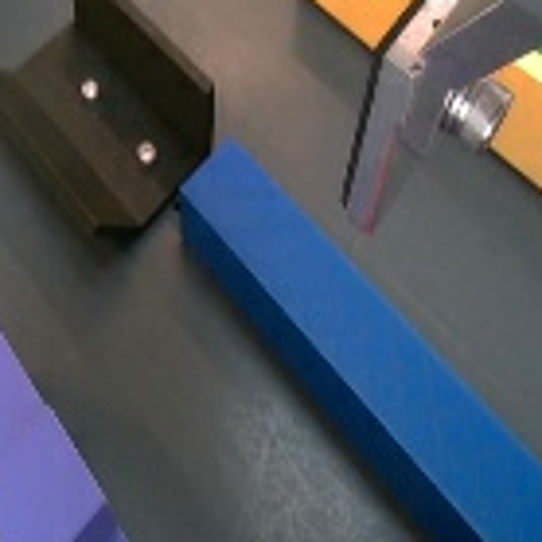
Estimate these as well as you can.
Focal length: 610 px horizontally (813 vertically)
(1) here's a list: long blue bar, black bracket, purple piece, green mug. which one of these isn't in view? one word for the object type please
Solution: mug
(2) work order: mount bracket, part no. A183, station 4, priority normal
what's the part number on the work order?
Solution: A183
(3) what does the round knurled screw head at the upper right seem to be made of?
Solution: shiny metal
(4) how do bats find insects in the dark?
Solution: many bats use echolocation, making high-pitched calls and listening for the echoes.
(5) How far back from the lens is the point at x=376, y=380, in centimeters?
Solution: 27.6 cm
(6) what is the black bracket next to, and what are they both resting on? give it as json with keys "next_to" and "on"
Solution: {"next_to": "blue bar", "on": "dark grey surface"}
(7) Who's farther from the camera here, the spot at pixel x=309, y=540 or the black fixture at x=99, y=122?
Solution: the black fixture at x=99, y=122
